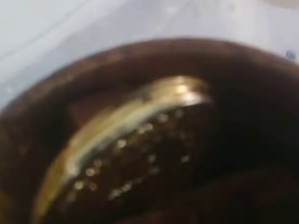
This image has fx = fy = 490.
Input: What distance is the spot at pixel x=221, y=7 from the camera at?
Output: 0.520 m
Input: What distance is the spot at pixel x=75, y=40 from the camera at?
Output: 0.438 m
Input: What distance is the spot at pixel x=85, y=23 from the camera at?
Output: 0.427 m
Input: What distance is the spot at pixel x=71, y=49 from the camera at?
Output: 0.446 m
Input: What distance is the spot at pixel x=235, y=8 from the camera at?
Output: 0.522 m
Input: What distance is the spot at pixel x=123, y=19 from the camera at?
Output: 0.474 m
